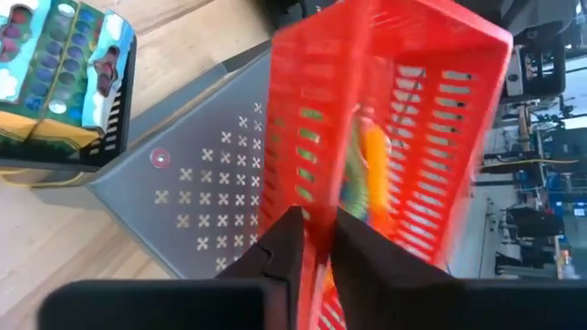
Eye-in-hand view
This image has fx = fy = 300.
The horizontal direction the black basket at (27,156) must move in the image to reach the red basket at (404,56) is right.
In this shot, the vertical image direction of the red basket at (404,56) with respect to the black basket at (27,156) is up.
